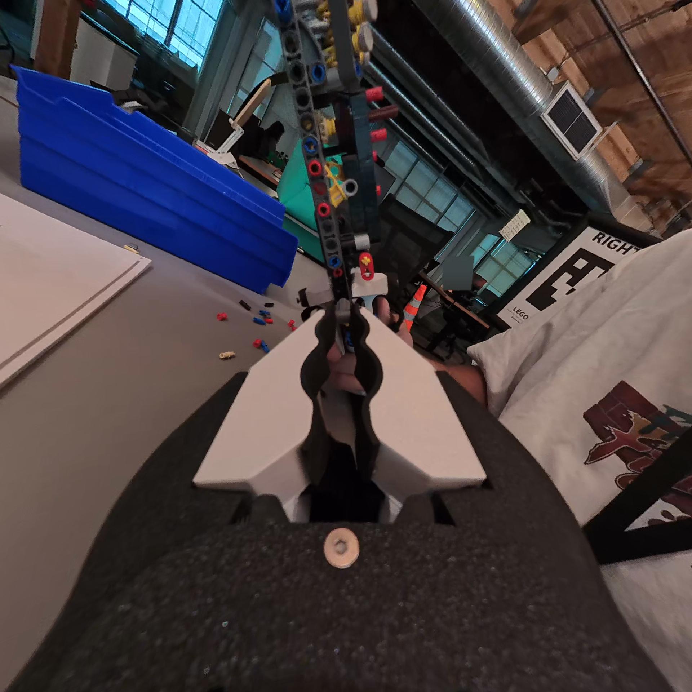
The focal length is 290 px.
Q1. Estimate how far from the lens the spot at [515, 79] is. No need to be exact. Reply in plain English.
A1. The spot at [515, 79] sits about 282 cm away.

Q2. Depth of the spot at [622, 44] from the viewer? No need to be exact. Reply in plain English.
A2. Roughly 216 cm from the viewpoint.

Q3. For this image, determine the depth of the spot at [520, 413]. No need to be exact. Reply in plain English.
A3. 32 cm, roughly.

